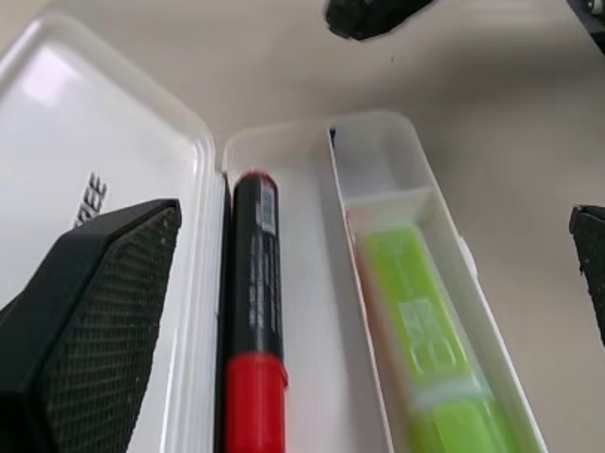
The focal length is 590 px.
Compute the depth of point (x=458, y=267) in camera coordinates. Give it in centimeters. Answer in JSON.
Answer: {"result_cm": 20.5}
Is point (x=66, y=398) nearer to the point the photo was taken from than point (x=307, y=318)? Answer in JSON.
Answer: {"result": true}
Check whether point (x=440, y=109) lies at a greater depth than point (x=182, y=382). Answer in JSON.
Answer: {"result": true}
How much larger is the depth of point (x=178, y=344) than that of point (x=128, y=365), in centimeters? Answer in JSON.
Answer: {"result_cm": 10.8}
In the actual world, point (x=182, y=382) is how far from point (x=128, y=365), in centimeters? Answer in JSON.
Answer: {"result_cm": 10.3}
